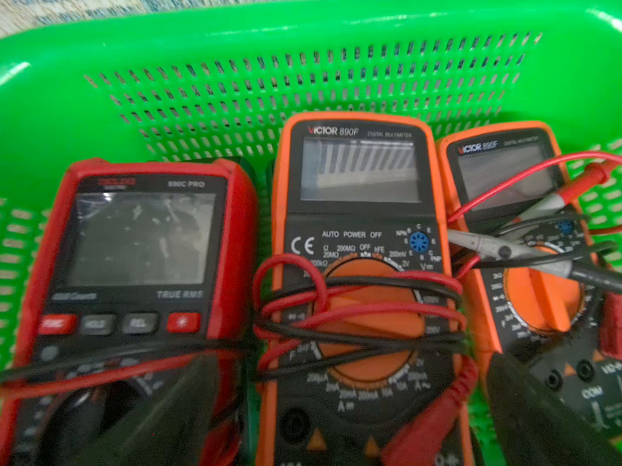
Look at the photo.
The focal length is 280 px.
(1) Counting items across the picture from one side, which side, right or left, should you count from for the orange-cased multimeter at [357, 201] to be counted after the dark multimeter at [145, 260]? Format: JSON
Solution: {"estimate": "left"}
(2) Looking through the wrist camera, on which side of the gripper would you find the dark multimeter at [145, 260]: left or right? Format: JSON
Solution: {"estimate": "left"}
